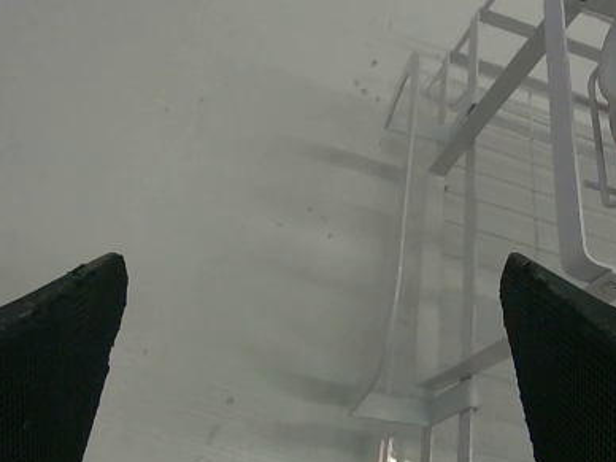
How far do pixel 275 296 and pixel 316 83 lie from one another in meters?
0.200

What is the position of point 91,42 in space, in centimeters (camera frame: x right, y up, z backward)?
(-17.4, 15.2, -49.8)

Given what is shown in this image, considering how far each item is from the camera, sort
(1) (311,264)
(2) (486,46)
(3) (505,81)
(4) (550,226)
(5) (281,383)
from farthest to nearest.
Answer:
(2) (486,46), (4) (550,226), (1) (311,264), (5) (281,383), (3) (505,81)

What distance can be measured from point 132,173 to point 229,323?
0.431 feet

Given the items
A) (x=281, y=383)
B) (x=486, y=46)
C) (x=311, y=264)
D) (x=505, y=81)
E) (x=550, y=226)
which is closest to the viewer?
(x=505, y=81)

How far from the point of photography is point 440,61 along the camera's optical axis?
58.4 cm

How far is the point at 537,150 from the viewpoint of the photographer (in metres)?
0.566

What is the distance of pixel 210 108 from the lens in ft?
1.631

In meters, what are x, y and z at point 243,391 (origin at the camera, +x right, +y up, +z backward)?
(-0.041, -0.103, -0.408)

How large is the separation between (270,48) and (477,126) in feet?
0.837

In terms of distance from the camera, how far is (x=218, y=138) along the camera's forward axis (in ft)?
1.596

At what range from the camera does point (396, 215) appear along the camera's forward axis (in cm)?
49.5

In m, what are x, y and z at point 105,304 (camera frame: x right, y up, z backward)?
(-0.045, -0.016, -0.142)

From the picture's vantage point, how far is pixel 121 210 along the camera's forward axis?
44.2cm

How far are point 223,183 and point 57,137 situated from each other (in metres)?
0.123

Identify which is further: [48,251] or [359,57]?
[359,57]

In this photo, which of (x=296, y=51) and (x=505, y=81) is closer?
(x=505, y=81)

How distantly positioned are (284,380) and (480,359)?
0.152 m

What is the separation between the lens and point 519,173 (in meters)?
0.546

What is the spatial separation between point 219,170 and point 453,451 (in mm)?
261

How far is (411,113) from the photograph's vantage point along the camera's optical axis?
52.5 cm

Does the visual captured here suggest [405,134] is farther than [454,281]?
Yes

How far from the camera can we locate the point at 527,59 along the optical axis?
291 mm
